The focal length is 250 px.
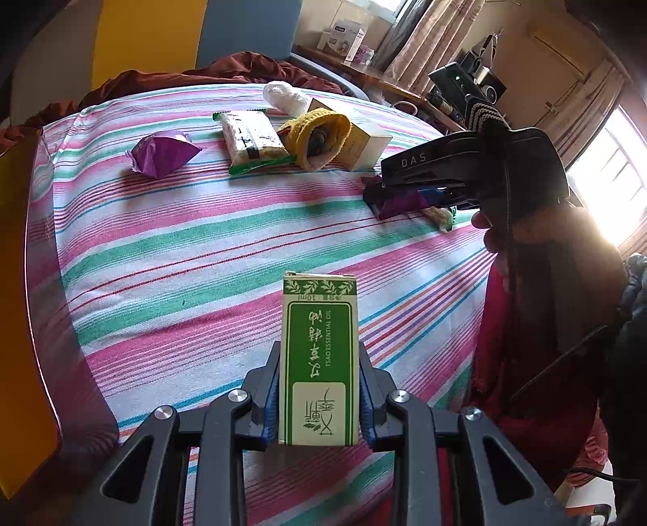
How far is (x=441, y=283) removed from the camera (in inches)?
8.31

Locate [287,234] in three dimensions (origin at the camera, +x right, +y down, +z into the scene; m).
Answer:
(-0.022, -0.034, 0.175)

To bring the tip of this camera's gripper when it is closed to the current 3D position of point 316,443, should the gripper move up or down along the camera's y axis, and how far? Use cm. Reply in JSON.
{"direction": "down", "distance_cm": 2.2}

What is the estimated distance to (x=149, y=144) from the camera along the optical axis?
5.33 inches

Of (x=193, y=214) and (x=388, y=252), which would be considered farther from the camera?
(x=388, y=252)

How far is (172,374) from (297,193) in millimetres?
167

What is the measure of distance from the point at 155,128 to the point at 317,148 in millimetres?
186

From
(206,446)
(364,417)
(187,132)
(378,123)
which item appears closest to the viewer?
(206,446)

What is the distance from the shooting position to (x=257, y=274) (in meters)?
0.151

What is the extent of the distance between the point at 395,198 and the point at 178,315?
0.202 m

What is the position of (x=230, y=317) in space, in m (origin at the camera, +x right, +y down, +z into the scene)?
(-0.049, 0.019, 0.131)

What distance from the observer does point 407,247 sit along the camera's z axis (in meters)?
0.220

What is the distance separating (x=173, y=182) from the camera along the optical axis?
6.45 inches

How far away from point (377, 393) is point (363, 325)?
0.268 ft

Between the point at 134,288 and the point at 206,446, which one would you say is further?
the point at 134,288

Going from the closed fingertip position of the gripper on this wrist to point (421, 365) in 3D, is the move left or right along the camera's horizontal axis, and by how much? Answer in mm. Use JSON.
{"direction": "right", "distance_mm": 73}

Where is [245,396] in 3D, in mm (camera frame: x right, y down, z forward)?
(-25, 39, 75)

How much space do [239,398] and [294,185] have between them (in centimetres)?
18.3

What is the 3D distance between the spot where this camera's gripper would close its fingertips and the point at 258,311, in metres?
0.039

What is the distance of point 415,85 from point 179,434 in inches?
75.70

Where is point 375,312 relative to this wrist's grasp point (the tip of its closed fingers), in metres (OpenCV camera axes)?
(0.039, -0.014, 0.037)

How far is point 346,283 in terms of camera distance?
0.313ft

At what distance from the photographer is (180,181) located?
16.6 cm

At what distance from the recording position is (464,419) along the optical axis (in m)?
0.060

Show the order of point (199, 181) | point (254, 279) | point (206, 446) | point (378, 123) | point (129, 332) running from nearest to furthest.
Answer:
point (206, 446)
point (129, 332)
point (254, 279)
point (199, 181)
point (378, 123)

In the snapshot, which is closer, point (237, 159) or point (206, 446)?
point (206, 446)

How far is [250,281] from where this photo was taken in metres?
0.147
